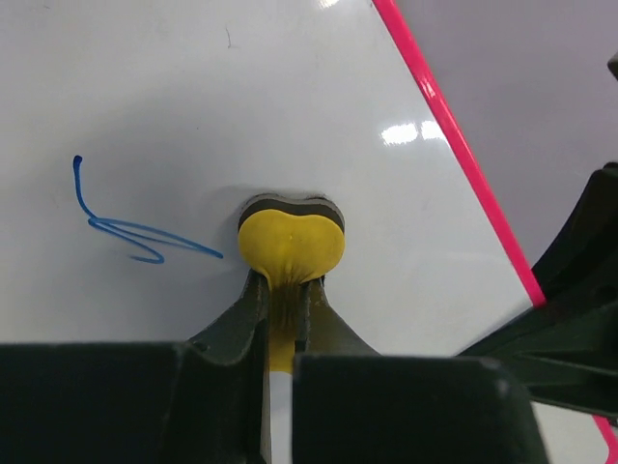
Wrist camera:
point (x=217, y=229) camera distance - 14.7 centimeters
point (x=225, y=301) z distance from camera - 16.1 centimeters
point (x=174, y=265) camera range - 15.3 centimeters
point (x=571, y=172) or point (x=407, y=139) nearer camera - point (x=407, y=139)
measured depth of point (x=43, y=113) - 12.7 centimeters
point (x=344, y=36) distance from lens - 12.3 centimeters
